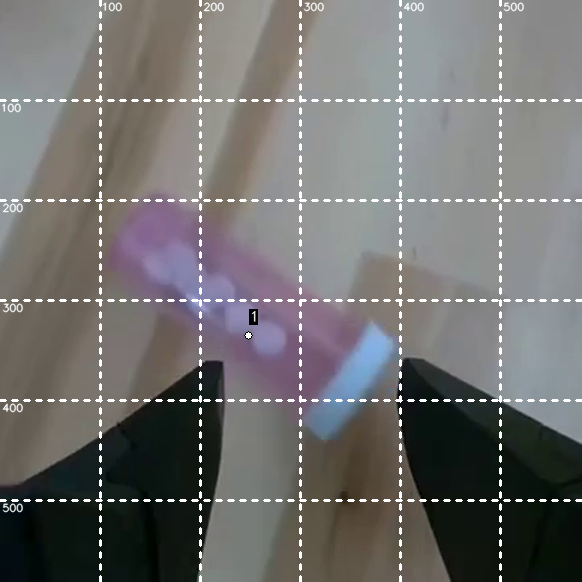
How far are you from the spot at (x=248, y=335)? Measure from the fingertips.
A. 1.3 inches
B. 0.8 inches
B
